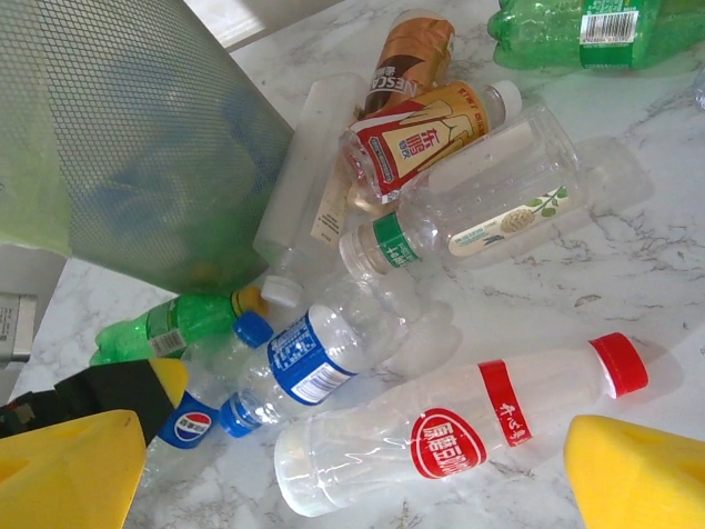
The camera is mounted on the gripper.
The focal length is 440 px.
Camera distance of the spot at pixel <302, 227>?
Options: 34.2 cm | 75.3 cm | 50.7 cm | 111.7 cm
34.2 cm
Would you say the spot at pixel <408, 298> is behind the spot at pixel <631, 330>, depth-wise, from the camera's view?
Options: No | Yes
Yes
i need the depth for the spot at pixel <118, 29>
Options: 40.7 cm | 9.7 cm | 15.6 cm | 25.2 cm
25.2 cm
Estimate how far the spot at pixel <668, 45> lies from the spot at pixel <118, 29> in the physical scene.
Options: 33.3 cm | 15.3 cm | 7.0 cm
33.3 cm
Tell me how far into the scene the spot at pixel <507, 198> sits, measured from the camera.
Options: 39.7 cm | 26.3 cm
26.3 cm
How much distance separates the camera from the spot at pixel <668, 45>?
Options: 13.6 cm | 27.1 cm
27.1 cm
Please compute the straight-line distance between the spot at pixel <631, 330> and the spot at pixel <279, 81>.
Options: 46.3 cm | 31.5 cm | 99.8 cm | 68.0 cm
46.3 cm
